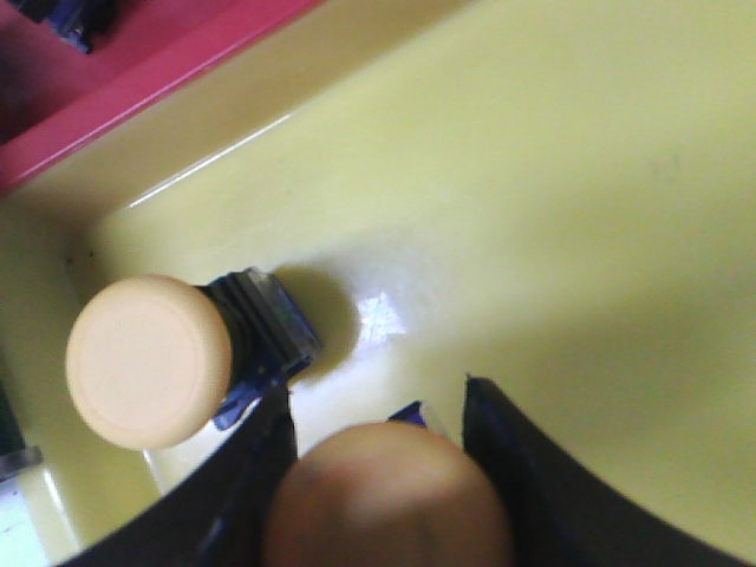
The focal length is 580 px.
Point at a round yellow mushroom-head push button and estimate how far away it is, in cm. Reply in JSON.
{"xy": [148, 357], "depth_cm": 13.7}
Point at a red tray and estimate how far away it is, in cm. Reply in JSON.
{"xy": [109, 91], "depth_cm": 18.6}
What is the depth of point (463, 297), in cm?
20.1
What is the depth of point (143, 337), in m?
0.14
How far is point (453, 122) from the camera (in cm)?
20.5
